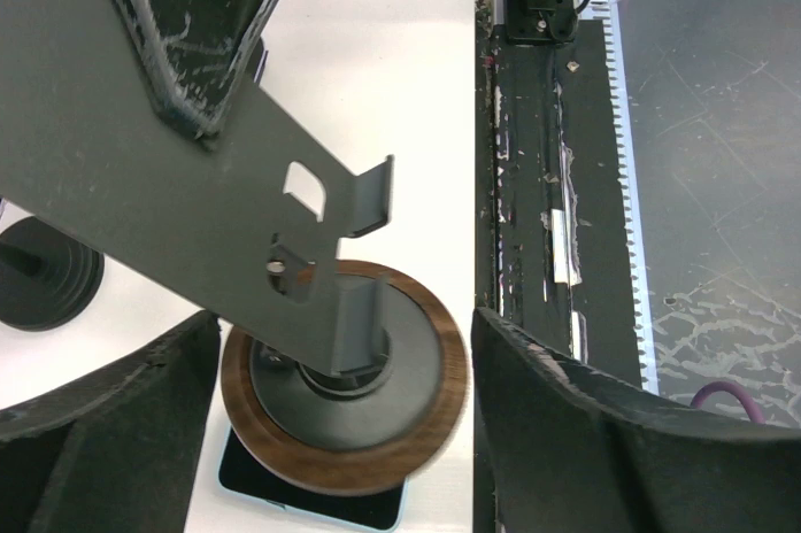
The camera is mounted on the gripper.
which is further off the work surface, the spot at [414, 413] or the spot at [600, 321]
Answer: the spot at [414, 413]
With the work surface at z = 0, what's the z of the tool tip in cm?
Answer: 28.2 cm
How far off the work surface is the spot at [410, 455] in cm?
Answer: 24.8 cm
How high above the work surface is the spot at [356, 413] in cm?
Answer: 24.8 cm
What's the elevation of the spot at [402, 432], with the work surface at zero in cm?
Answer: 24.7 cm
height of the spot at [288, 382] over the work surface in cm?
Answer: 24.8 cm
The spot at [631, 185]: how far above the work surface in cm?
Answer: 0.0 cm
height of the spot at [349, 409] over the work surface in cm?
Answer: 24.8 cm
